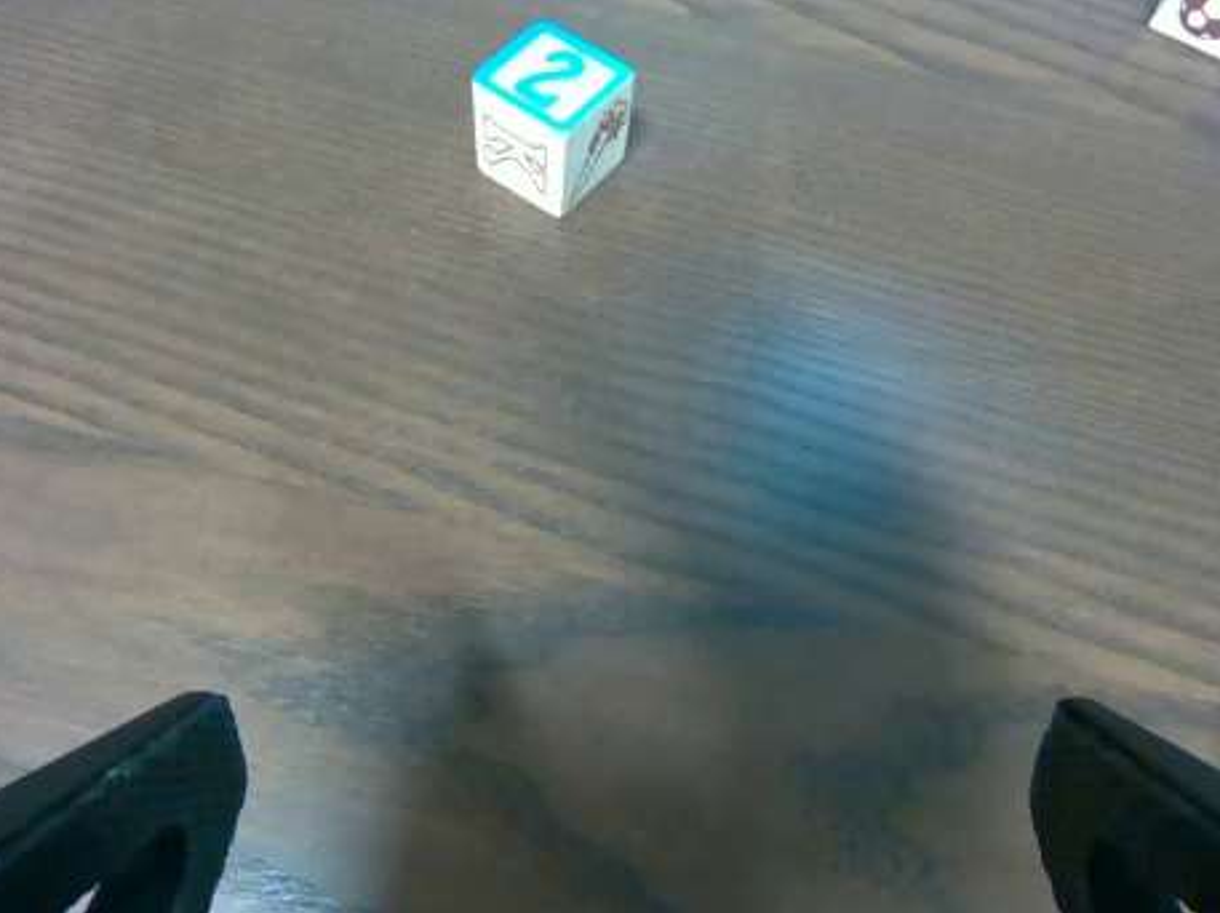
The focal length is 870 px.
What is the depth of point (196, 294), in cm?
20.7
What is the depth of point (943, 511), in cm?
20.1
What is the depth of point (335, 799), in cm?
16.2
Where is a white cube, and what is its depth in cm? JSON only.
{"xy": [551, 89], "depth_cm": 20.6}
